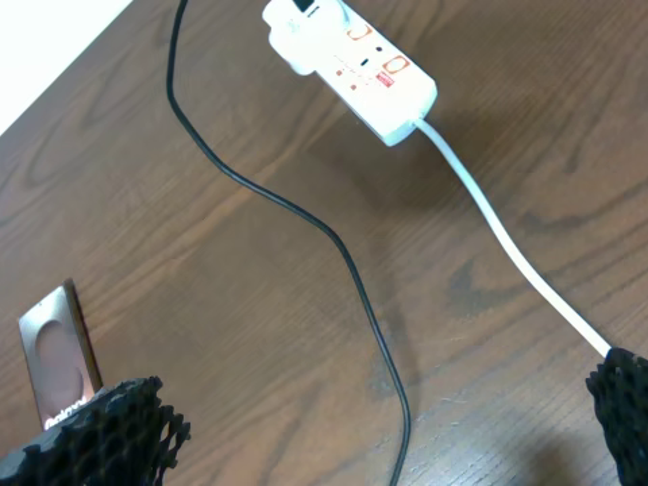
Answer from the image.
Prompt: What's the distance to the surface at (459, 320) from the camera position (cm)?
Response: 32.8

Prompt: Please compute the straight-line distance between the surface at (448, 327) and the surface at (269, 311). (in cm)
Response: 15.9

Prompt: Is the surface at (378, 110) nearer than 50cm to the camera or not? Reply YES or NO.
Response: YES

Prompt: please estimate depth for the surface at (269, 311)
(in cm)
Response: 39.6

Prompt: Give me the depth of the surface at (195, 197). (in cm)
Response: 46.0

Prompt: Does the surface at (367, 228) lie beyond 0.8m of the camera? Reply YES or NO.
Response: NO

